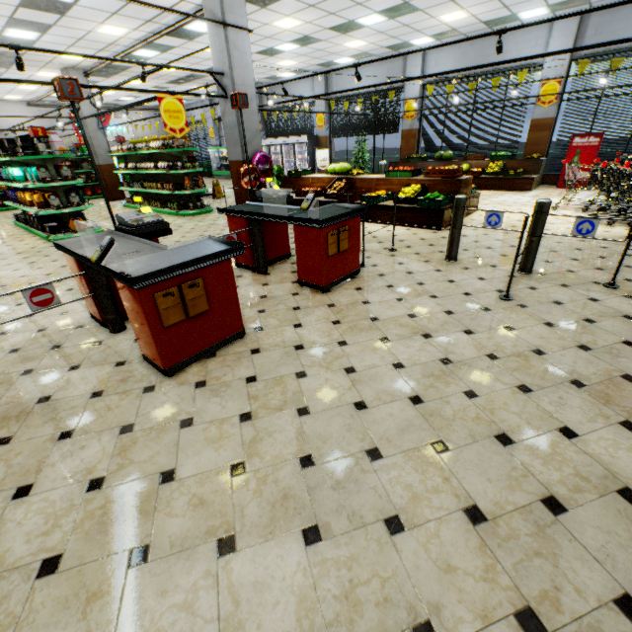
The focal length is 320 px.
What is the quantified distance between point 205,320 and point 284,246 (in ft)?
9.56

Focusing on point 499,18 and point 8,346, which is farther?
point 499,18

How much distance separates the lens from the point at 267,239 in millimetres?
5207

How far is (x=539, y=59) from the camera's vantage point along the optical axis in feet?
35.8

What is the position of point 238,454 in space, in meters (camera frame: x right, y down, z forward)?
(-0.52, 0.93, 2.12)

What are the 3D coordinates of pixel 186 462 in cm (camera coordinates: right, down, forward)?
(-86, 97, 209)

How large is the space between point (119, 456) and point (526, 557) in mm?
2445

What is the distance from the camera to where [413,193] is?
7.34 meters

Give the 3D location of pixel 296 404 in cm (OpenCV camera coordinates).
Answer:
(-15, 70, 250)

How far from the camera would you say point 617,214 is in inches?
270

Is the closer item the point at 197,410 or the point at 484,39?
the point at 197,410

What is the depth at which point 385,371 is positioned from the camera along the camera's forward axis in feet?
9.19

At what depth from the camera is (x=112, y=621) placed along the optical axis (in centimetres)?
139

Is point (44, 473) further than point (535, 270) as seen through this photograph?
No

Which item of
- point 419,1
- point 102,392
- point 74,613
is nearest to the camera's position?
point 74,613

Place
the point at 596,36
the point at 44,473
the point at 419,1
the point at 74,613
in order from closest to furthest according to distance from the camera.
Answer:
1. the point at 74,613
2. the point at 44,473
3. the point at 419,1
4. the point at 596,36

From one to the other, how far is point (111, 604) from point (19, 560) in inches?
24.5

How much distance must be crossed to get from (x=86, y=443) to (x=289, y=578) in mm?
1738

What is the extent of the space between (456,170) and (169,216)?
8.61m

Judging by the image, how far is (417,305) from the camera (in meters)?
3.88

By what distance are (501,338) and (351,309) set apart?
5.33 feet

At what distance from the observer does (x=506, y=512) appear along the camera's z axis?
5.60 feet

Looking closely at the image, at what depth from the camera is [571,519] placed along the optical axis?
1.66 m
